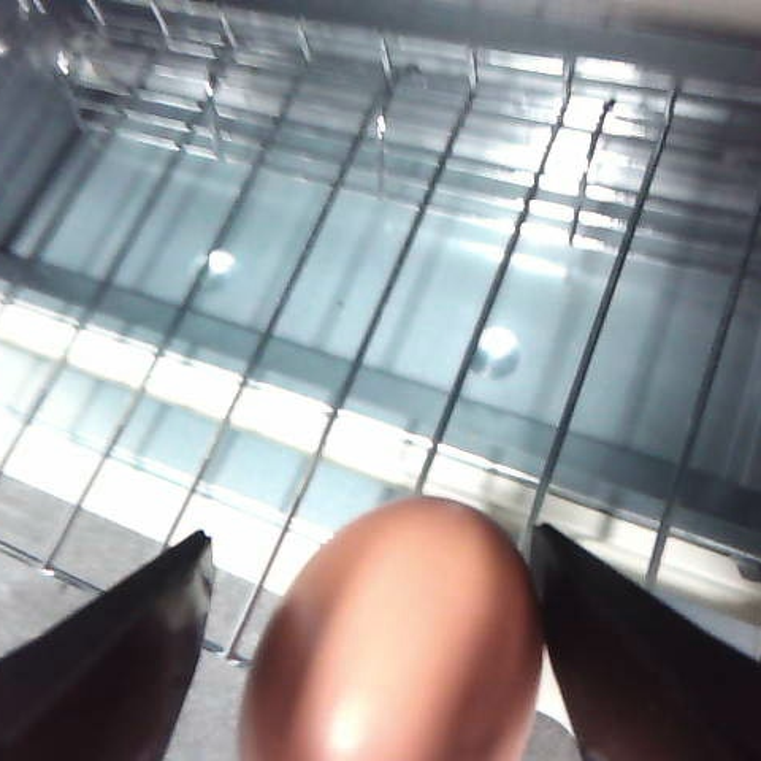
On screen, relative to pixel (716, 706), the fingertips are higher.
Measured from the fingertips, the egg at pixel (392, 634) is 1.1 in away.
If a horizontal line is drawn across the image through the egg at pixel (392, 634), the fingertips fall above it.
